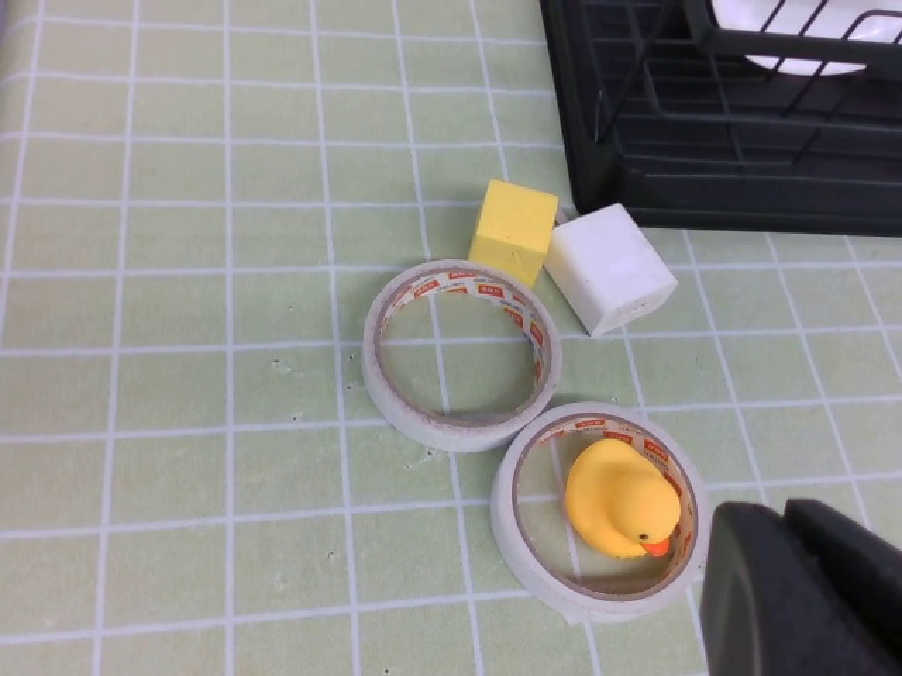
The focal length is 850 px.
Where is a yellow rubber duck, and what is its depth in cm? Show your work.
Location: (622, 503)
Endpoints: (567, 482), (678, 519)
Size in pixels = sqrt((678 - 567)^2 + (519 - 482)^2) = 117 px
Physical size ≈ 5.0 cm
Depth = focal length * physical size / size in pixels = 850 * 5.0 / 117 = 36.3 cm
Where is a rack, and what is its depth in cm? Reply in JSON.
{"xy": [684, 133], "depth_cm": 49.0}
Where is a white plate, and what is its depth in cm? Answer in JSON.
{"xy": [832, 24], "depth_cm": 51.6}
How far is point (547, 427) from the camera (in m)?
0.391
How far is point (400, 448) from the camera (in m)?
0.395
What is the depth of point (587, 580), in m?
0.375
